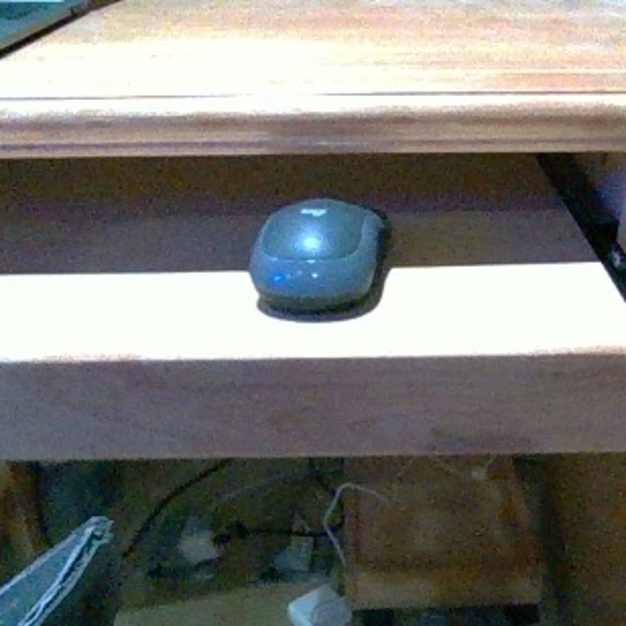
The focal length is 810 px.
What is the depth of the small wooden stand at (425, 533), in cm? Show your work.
Physical size ≈ 26.3 cm
Opposite edges: (340, 533), (541, 533)
Apparent size = 541 − 340 = 201 px
Depth = focal length × physical size ÷ apparent size = 810 × 26.3 ÷ 201 = 106.0 cm
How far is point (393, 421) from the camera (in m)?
0.289
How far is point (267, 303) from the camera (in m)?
0.315
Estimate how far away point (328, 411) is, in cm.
28.6
